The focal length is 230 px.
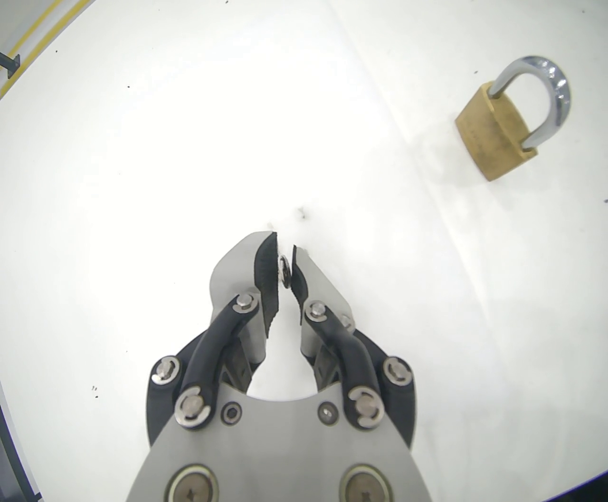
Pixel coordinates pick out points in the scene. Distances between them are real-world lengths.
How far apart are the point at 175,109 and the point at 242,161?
0.08 meters

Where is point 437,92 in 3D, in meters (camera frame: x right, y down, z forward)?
(0.098, -0.105, 0.141)

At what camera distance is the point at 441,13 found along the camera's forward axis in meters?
0.14

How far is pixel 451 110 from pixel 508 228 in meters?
0.08

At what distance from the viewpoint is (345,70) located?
15.6cm

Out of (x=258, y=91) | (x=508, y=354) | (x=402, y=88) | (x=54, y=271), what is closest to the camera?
(x=508, y=354)

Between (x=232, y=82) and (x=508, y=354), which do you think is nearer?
(x=508, y=354)

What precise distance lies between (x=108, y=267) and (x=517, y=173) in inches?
12.14

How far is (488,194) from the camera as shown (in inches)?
5.17

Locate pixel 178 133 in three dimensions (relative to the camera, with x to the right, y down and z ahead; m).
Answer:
(-0.090, -0.099, 0.184)

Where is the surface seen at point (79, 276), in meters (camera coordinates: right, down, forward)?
(-0.192, 0.021, 0.200)

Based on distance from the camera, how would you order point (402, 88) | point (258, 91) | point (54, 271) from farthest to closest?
1. point (54, 271)
2. point (258, 91)
3. point (402, 88)

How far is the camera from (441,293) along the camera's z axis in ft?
0.44

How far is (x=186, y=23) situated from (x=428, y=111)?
0.22 m

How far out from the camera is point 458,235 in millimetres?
134

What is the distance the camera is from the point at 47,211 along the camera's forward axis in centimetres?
21.8

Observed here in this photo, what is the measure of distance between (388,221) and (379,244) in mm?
16

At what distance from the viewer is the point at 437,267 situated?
13.5 centimetres

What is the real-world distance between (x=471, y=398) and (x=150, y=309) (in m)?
0.23

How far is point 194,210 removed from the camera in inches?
6.92

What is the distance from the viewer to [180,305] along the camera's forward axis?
0.568 ft

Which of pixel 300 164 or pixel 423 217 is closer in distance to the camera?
pixel 423 217
